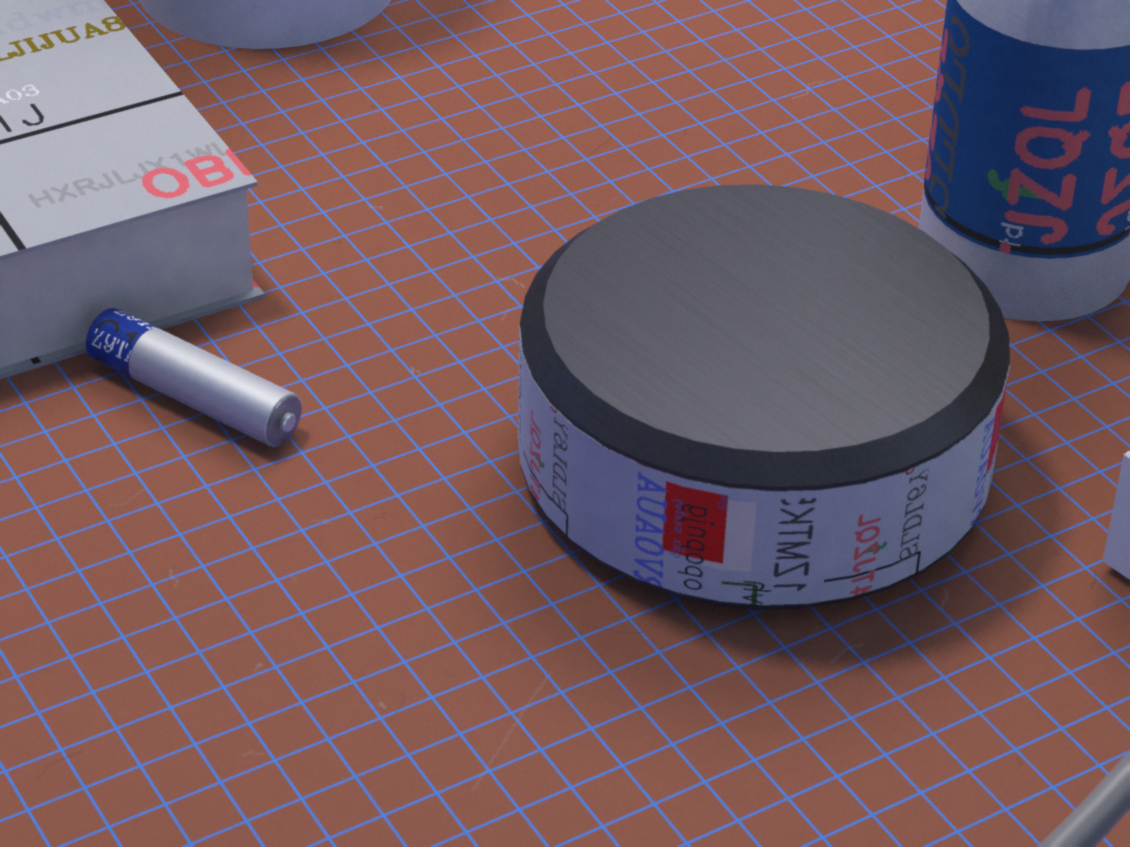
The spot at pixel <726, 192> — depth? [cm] 49.0 centimetres
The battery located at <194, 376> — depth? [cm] 48.6 centimetres
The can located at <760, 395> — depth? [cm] 44.3 centimetres
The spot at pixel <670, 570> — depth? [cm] 44.8 centimetres
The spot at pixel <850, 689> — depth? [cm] 44.0 centimetres
